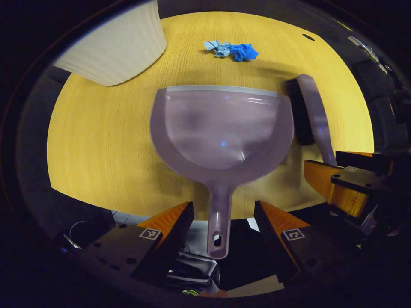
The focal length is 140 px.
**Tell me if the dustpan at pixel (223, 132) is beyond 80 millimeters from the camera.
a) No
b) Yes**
b) Yes

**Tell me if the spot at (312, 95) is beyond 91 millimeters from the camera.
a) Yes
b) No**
a) Yes

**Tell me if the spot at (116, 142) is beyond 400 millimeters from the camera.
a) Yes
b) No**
b) No

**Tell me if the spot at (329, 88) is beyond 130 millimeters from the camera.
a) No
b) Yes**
b) Yes

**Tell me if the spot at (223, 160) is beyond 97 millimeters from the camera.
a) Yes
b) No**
a) Yes

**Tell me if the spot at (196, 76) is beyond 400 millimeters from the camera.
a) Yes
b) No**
b) No

